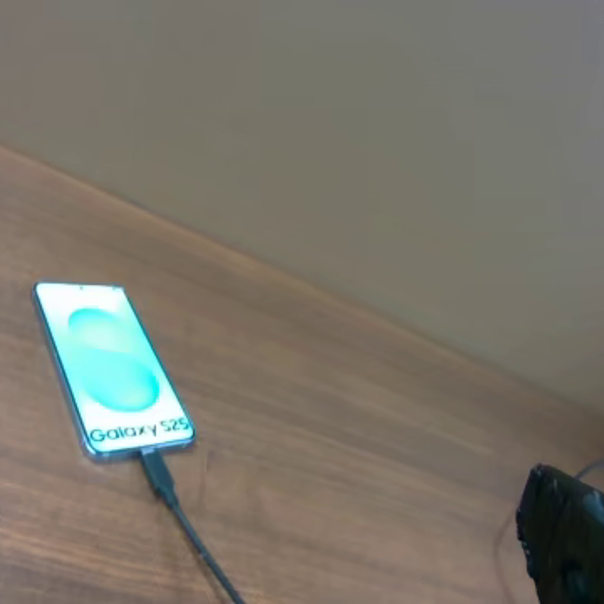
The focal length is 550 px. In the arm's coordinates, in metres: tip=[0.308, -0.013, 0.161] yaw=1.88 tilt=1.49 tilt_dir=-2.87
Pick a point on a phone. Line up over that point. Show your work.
Phone: at (128, 410)
Going straight down, the gripper lands: below the image
Offset right in the image ~ -0.003 m
Offset up in the image ~ 0.186 m
Image right, in the arm's axes = (cos(yaw), sin(yaw)) = (cos(1.88), sin(1.88)) = (-0.304, 0.953)
Image up, in the arm's axes = (-sin(yaw), cos(yaw)) = (-0.953, -0.304)
Move = offset right * image right + offset up * image up = -0.003 * (-0.304, 0.953) + 0.186 * (-0.953, -0.304) = (-0.176, -0.059) m
Goal = tip + move = (0.308, -0.013) + (-0.176, -0.059) = (0.132, -0.072) m
Length of the move = sqrt((-0.176)**2 + (-0.059)**2) = 0.186 m
Already lined up (within 0.02 m)? 0.186 >= 0.02, so no
